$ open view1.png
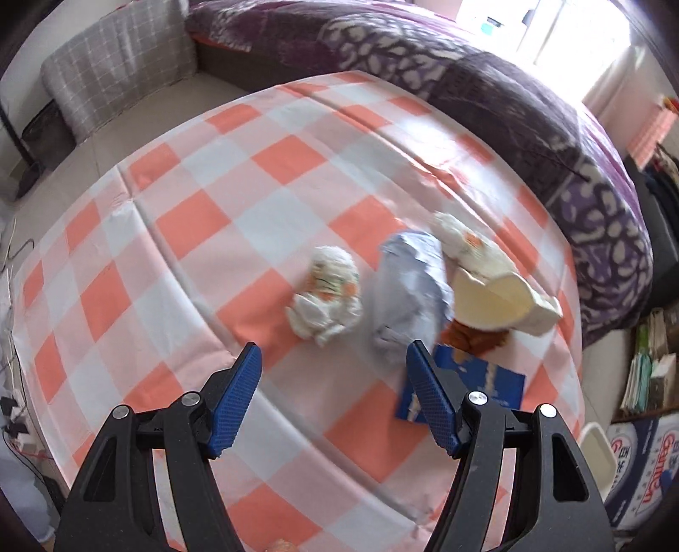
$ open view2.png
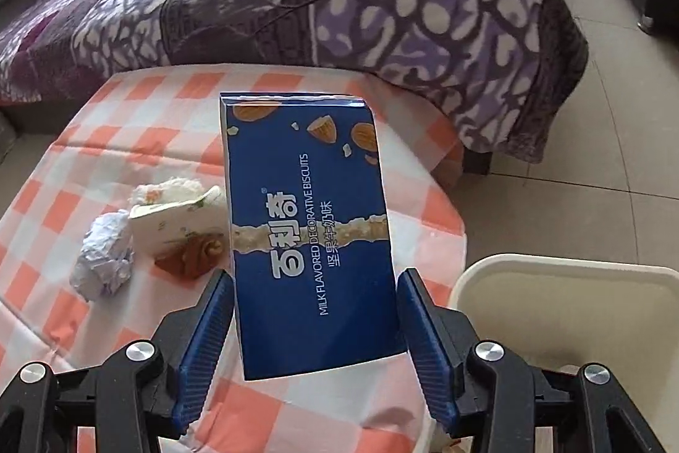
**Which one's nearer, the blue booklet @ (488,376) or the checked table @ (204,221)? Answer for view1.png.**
Comparing the blue booklet @ (488,376) with the checked table @ (204,221), the nearer to the camera is the blue booklet.

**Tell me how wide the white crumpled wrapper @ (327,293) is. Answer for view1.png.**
From the image, the width of the white crumpled wrapper @ (327,293) is estimated at 3.9 centimeters.

